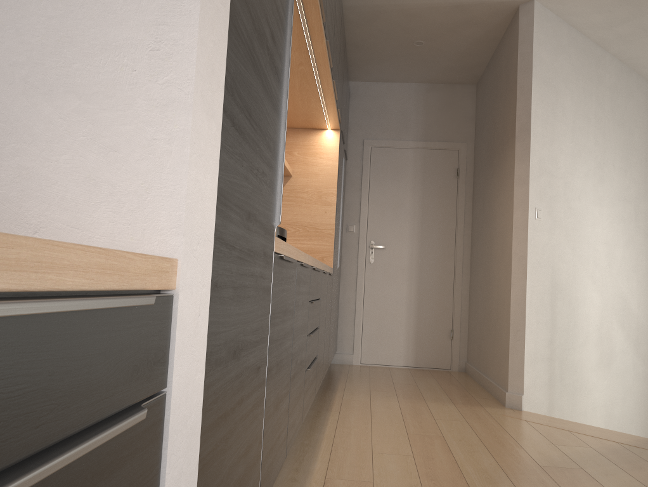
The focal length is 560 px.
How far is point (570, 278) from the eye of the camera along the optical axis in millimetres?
4008

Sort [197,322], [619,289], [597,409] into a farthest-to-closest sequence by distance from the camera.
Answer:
[619,289], [597,409], [197,322]

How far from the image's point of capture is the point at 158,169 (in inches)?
30.0

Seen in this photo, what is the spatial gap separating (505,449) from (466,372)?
8.04 feet

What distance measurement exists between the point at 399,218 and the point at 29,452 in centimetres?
498

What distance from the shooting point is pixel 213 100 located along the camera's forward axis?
0.86 m

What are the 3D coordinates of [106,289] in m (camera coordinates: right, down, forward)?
(-0.21, 0.04, 0.55)

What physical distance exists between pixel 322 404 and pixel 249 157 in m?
2.55

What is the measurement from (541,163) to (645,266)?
1.91m

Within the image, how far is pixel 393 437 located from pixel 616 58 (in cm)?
370

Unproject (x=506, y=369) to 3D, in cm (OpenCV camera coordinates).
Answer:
(121, 83, 371)

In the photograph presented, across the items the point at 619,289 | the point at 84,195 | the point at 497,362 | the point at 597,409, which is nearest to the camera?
the point at 84,195

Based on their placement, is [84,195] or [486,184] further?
[486,184]

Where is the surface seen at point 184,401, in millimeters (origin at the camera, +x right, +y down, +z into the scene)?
(-197, 222, 792)

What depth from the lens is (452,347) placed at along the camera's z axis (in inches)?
204

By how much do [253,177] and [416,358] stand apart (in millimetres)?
4294

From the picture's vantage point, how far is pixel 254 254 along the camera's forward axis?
1.25 metres

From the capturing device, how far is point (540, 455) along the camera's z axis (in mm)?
2580

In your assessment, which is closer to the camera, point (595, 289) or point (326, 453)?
point (326, 453)

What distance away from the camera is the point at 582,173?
416cm

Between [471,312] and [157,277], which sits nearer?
[157,277]

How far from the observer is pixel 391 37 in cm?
444

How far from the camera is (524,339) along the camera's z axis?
3598 millimetres
